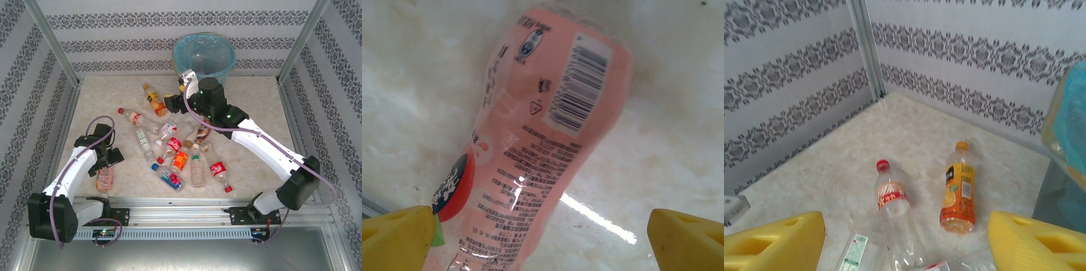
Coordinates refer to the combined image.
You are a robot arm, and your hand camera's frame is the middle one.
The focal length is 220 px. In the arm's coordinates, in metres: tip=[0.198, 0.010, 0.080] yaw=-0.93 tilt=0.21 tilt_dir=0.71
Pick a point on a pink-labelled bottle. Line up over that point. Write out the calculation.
Pink-labelled bottle: at (543, 130)
Going straight down, the gripper lands at: (541, 202)
Gap right in the picture ≈ 0.001 m
Gap up in the picture ≈ 0.036 m
Picture right, in the arm's axes = (cos(yaw), sin(yaw)) = (cos(-0.93), sin(-0.93)) = (0.598, -0.802)
Picture up, in the arm's axes = (-sin(yaw), cos(yaw)) = (0.802, 0.598)
Move = gap right · picture right + gap up · picture up = 0.001 · (0.598, -0.802) + 0.036 · (0.802, 0.598) = (0.029, 0.021) m
New position = tip + move = (0.198, 0.010) + (0.029, 0.021) = (0.227, 0.031) m
Length of the move = √(0.029² + 0.021²) = 0.036 m
Lined up before moving (within 0.02 m)? 0.036 ≥ 0.02, so no
